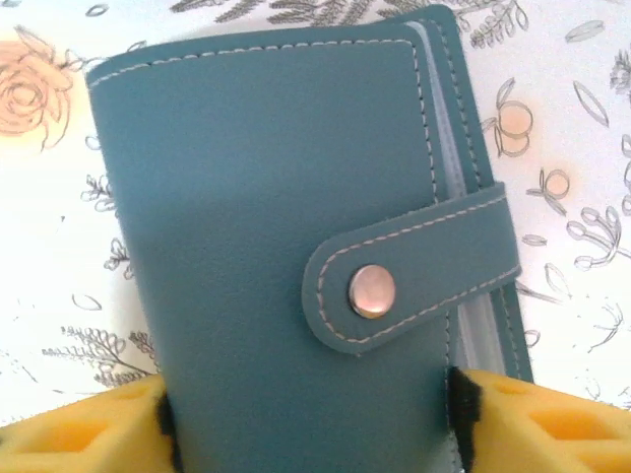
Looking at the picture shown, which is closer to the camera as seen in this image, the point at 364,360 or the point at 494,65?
the point at 364,360

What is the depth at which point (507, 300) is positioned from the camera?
101 millimetres

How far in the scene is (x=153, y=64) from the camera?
0.219ft

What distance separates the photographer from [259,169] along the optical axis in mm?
69

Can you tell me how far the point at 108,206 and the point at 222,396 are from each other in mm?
52

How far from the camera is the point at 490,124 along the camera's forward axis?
0.10m

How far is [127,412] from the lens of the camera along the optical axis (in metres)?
0.07

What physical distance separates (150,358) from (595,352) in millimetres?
117

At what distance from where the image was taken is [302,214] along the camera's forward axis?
71mm

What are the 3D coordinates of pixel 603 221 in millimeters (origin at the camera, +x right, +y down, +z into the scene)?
(77, -4, 105)

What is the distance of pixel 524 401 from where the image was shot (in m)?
0.07

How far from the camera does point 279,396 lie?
0.237ft

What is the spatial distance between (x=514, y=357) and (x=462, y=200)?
0.05m

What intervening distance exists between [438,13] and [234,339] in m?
0.09

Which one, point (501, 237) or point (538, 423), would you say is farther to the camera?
point (501, 237)

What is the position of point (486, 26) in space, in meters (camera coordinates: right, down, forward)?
(0.043, -0.053, 0.100)

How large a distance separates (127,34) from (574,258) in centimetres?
12.5

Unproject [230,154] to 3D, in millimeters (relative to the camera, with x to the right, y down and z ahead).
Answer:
(-14, -14, 68)

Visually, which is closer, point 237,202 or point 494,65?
point 237,202

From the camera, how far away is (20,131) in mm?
89

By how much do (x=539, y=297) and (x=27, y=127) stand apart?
13.2 cm
